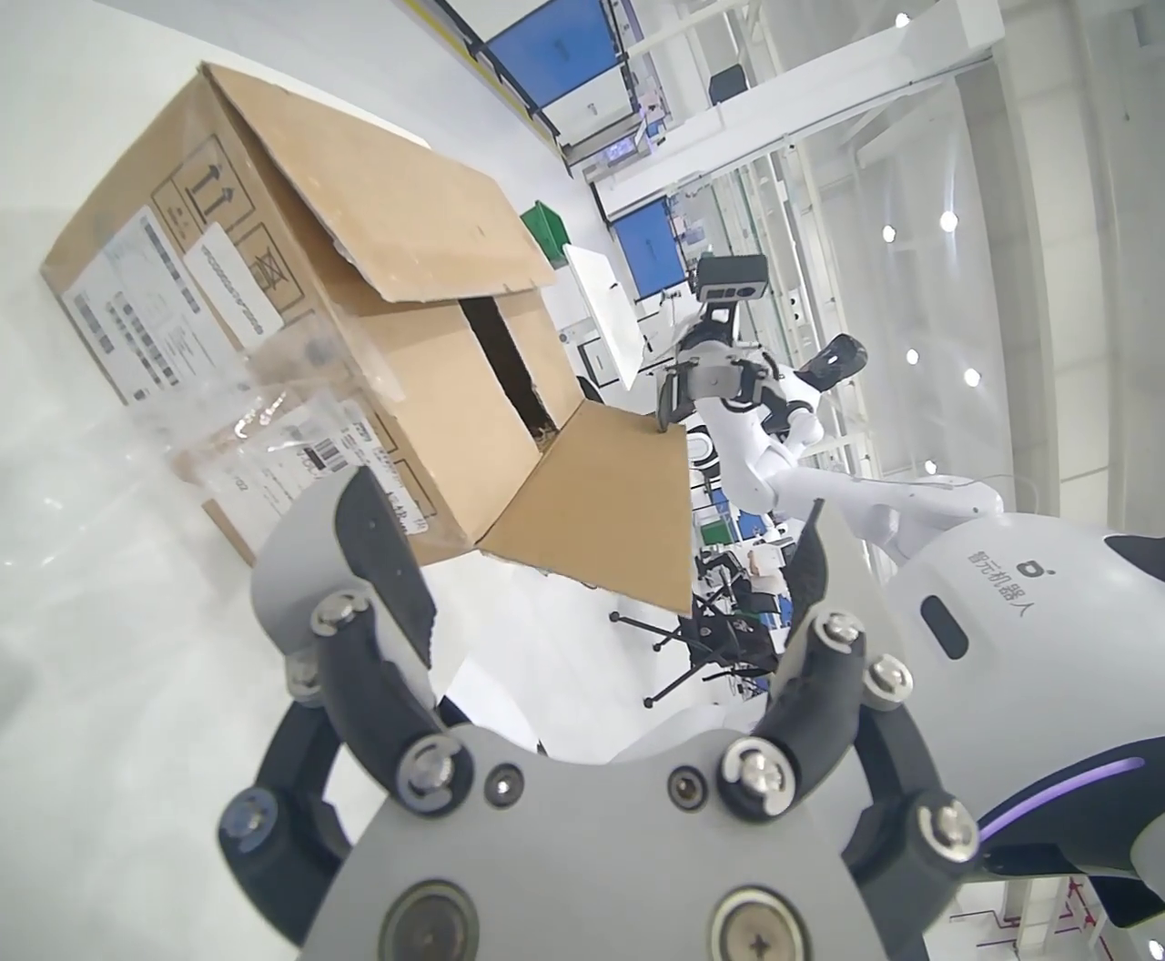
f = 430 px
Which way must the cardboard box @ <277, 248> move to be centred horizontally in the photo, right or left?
right
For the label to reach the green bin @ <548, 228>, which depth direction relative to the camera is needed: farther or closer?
farther
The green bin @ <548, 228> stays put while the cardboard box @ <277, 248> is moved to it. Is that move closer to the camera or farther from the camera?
farther
